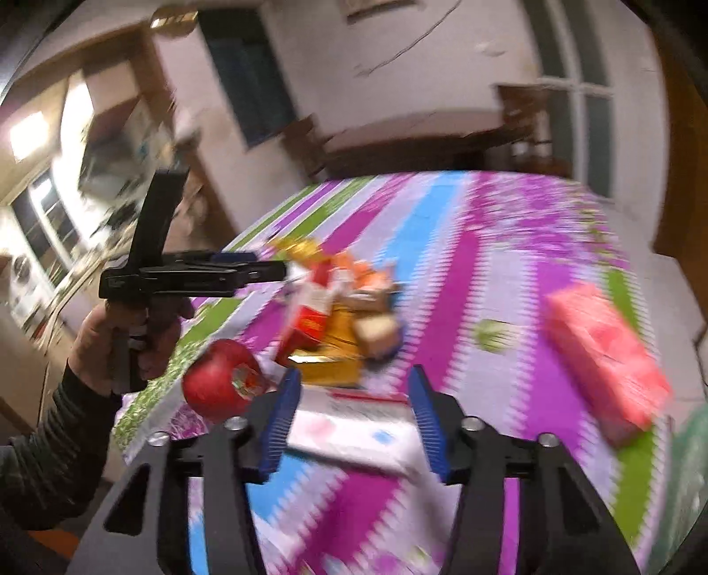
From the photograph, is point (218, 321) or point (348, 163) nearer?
point (218, 321)

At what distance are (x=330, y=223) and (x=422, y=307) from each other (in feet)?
0.958

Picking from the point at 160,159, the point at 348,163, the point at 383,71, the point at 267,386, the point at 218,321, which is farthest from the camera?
the point at 383,71

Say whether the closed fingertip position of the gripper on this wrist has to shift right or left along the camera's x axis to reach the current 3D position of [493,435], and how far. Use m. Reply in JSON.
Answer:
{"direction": "right", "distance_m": 0.041}

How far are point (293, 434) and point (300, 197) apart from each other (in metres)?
0.672

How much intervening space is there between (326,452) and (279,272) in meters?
0.150

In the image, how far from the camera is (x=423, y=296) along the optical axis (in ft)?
0.939

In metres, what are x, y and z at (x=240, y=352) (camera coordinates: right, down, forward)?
(-0.098, 0.044, 0.218)

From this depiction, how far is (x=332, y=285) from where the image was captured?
24.3 centimetres

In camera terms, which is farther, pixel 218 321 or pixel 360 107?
pixel 360 107

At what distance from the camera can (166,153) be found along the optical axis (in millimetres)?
1116

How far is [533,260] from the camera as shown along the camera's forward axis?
27.3 centimetres

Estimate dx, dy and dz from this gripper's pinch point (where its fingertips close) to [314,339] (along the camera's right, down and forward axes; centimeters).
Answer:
(-3.0, -0.8, 6.8)

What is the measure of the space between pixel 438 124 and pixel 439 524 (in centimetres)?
137.6

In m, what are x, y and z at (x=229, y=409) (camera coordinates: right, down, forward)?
(-0.100, 0.088, 0.192)

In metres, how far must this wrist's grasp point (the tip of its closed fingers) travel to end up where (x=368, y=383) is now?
0.103

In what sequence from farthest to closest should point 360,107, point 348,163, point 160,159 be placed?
point 360,107 > point 160,159 > point 348,163

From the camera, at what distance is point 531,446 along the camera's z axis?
6.5cm

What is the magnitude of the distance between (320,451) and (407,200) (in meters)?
0.454

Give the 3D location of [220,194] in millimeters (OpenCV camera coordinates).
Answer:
(-781, -622, 1369)

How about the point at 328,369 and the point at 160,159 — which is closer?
the point at 328,369

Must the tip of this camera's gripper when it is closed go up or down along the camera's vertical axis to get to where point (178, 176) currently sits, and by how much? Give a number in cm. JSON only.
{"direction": "up", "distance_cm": 12.8}

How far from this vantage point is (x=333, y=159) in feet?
3.700

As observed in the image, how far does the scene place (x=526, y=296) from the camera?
0.786 feet

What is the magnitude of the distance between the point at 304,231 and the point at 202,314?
0.800ft

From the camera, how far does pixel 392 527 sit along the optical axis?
129 mm

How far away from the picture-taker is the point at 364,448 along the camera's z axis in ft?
0.539
